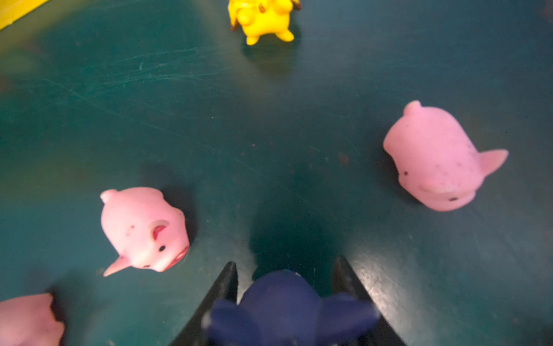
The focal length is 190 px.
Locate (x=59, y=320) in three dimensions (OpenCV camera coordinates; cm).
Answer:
(-13.8, 9.4, 12.3)

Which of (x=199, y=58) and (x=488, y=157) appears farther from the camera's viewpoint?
(x=199, y=58)

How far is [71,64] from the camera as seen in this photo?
14.3 cm

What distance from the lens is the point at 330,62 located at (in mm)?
120

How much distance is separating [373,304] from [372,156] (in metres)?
0.07

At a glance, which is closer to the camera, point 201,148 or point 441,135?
point 441,135

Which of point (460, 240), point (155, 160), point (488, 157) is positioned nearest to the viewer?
point (488, 157)

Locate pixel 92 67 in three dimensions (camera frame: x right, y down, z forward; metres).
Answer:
(-0.134, -0.065, 0.141)

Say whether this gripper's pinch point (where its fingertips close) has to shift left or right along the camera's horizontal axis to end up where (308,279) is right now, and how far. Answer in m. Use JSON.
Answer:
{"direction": "right", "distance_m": 0.017}

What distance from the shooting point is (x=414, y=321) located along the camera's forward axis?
0.10 metres

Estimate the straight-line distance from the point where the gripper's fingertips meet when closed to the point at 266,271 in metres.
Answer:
0.02

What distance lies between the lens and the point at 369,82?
0.12 metres

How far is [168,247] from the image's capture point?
10.0cm

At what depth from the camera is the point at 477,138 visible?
10.6cm

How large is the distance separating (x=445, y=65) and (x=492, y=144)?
0.157 feet

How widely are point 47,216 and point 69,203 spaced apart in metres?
0.02

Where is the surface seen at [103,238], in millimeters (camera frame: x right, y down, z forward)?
(-112, 46, 126)

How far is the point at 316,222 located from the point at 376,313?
51 mm

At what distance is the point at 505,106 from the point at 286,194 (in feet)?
0.42

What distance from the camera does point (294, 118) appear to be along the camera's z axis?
0.391 feet

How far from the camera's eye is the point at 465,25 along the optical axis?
0.371ft

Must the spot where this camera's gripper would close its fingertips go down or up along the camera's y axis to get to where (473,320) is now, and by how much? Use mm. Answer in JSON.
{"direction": "down", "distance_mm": 24}

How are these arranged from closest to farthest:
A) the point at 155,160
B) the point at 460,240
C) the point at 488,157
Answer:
1. the point at 488,157
2. the point at 460,240
3. the point at 155,160

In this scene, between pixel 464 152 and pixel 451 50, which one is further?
pixel 451 50

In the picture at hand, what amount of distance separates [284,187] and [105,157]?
0.12 metres

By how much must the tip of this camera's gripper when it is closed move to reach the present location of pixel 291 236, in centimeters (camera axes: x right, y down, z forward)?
(0.8, -1.1, 1.7)

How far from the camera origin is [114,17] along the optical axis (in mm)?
143
